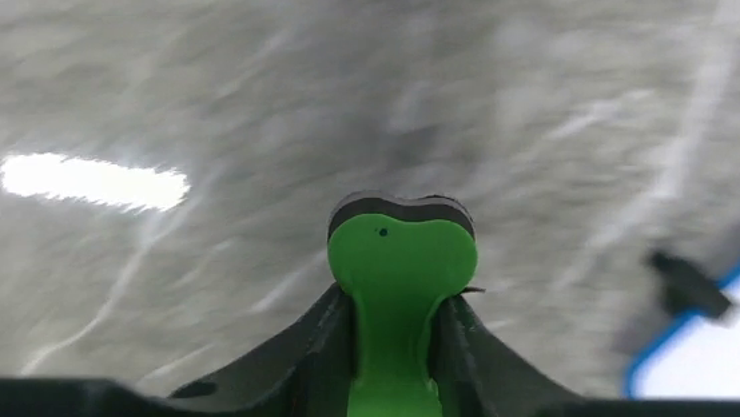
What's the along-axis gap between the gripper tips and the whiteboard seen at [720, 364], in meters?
0.031 meters.
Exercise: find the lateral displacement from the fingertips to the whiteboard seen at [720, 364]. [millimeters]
151 millimeters right.
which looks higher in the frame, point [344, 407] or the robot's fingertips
The robot's fingertips.
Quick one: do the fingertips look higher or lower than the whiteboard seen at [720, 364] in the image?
Higher.
